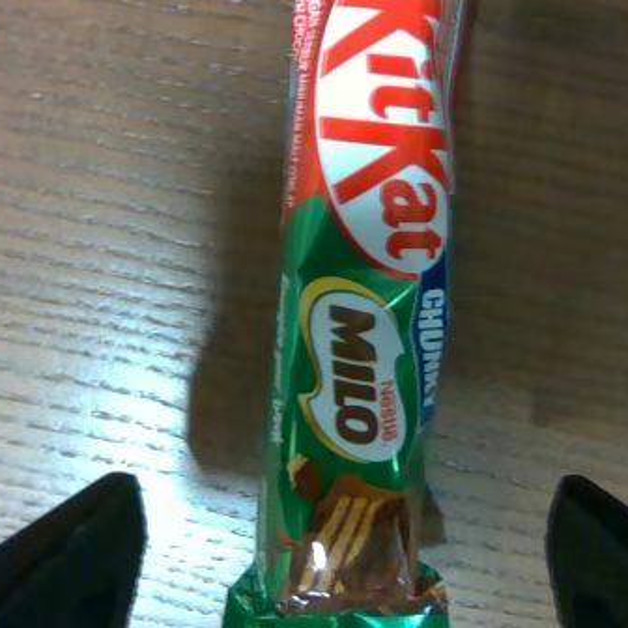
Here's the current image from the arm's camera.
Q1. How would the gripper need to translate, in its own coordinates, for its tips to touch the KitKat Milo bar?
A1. Right: 1 mm, down: 8 mm and back: 6 mm.

